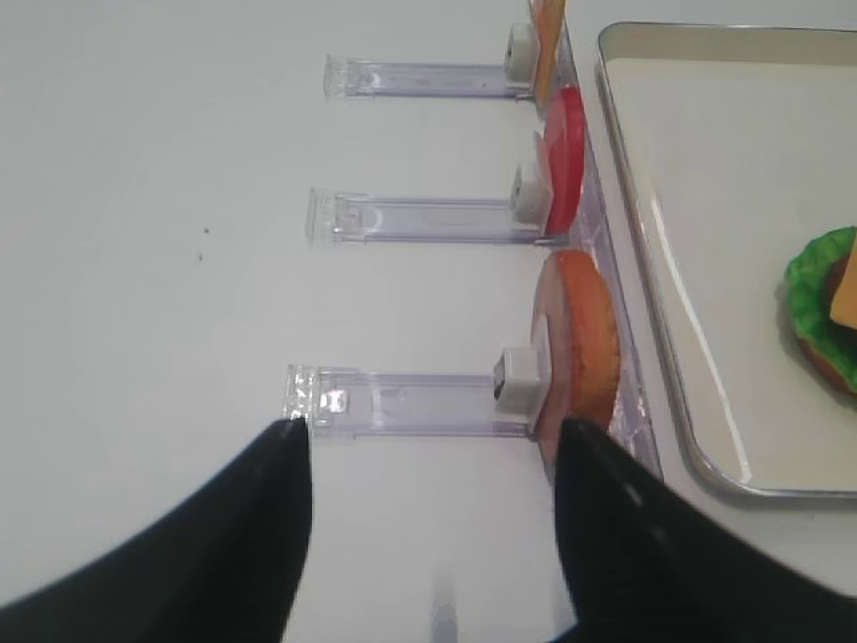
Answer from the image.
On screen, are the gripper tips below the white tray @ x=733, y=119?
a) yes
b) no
a) yes
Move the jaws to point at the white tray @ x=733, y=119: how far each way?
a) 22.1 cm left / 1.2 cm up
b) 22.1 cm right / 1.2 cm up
b) 22.1 cm right / 1.2 cm up
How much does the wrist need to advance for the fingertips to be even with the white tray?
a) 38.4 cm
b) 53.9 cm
a) 38.4 cm
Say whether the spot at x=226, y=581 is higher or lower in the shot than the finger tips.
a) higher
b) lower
b) lower
